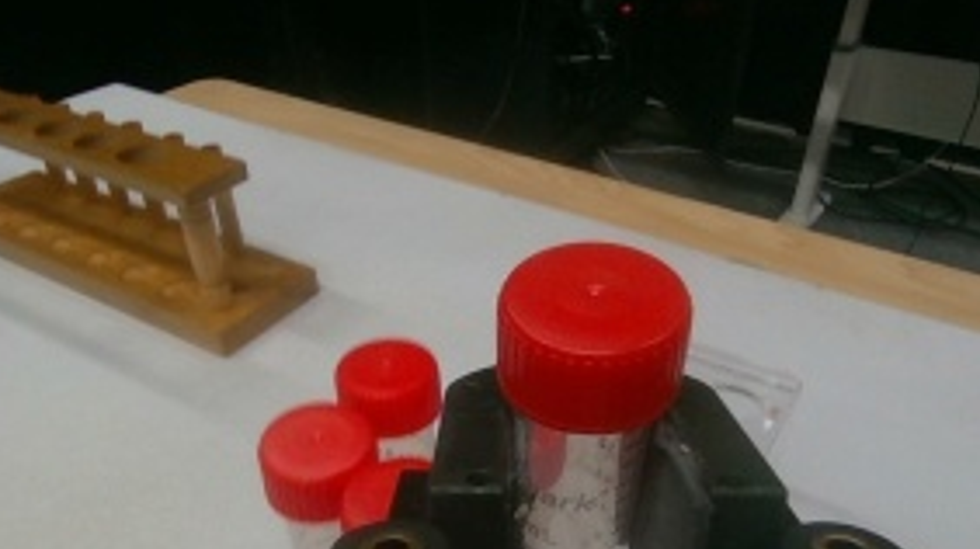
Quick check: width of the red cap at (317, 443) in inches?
0.7 in.
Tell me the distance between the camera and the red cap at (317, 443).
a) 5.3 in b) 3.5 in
a
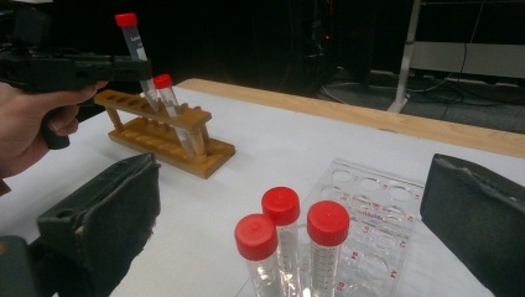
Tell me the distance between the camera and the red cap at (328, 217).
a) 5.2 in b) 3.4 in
a
